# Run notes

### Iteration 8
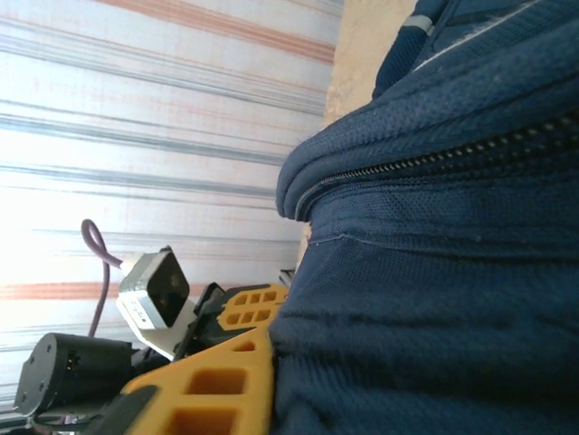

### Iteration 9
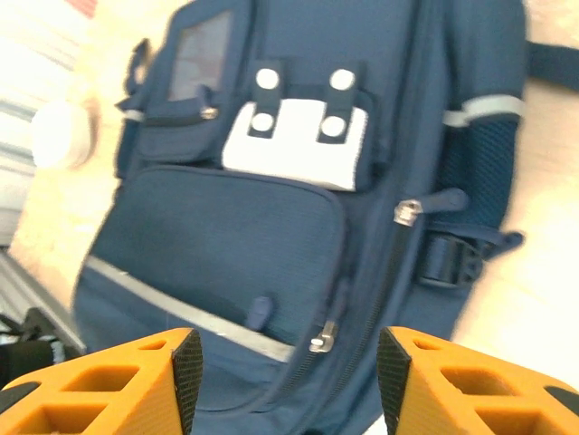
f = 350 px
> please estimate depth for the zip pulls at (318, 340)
around 186 mm
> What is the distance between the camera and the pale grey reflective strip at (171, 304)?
around 242 mm
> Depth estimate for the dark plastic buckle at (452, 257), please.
around 209 mm
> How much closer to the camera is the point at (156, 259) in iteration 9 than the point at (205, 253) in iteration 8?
488 mm
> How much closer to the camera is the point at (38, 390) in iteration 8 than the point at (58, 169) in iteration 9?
336 mm
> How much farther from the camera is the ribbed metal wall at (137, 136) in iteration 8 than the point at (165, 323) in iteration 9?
399 mm
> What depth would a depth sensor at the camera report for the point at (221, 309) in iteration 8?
around 276 mm
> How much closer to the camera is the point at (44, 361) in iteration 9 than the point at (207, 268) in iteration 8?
340 mm
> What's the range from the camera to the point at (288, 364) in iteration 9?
around 180 mm
